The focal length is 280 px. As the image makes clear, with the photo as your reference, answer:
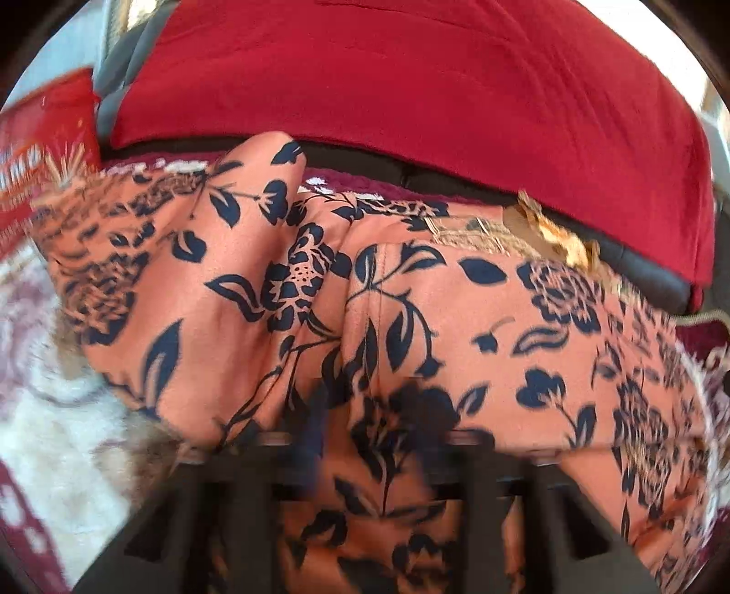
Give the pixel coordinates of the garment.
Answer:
[456, 320]

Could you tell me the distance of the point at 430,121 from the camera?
293 millimetres

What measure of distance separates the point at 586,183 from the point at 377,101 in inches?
12.85

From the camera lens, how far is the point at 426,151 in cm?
31.1

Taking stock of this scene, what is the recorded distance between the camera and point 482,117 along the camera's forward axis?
11.09 inches

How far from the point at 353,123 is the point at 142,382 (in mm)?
356

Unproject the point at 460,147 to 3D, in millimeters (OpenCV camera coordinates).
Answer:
(123, -213, 304)

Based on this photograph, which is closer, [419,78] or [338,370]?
[338,370]

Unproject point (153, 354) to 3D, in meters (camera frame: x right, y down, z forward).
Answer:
(-0.083, 0.016, 0.086)

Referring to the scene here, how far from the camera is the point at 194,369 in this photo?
96mm

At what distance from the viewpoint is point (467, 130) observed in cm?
29.3

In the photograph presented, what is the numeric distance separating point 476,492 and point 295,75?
44.3 cm

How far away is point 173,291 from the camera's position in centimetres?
9.8

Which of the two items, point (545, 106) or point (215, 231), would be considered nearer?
point (215, 231)

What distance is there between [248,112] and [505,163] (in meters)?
0.361

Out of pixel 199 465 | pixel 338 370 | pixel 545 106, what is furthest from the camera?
pixel 545 106

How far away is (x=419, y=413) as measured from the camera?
0.096 metres

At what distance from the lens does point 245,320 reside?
0.403 ft
